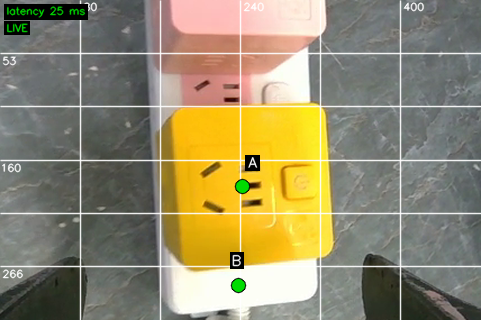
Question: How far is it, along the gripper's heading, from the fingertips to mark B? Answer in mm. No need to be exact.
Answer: 42 millimeters

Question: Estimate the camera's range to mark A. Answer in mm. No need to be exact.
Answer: 176 millimeters

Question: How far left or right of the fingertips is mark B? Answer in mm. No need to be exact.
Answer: 8 millimeters to the right

